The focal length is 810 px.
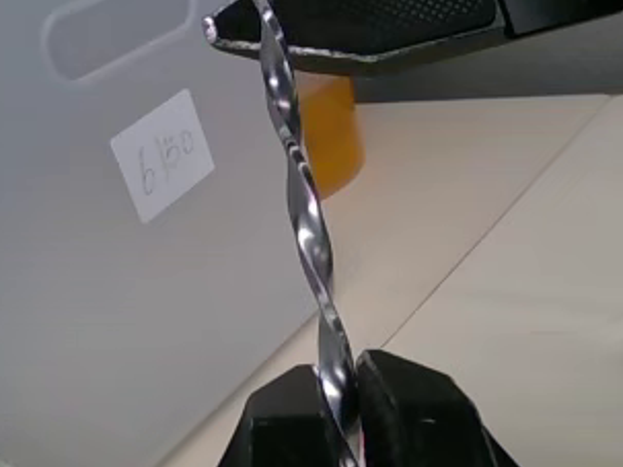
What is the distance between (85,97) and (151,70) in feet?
0.115

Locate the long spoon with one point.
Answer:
[299,219]

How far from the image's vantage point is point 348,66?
0.469 feet

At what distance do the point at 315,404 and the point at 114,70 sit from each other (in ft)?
0.878

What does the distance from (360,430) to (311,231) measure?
0.105 feet

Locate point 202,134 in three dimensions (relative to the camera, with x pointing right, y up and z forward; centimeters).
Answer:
(-4.9, 4.3, 36.3)

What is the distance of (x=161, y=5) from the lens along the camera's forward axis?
0.340 m

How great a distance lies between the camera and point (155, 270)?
0.349m

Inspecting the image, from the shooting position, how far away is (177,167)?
1.155 feet

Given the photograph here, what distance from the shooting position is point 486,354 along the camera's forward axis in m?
0.383

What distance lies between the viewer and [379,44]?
0.140 metres

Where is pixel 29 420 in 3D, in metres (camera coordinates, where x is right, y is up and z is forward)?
(-0.115, -0.076, 0.319)

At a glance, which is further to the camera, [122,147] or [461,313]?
[461,313]

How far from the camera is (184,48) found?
35.1 cm

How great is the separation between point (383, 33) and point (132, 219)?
21.5 cm

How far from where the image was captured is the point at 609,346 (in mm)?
363
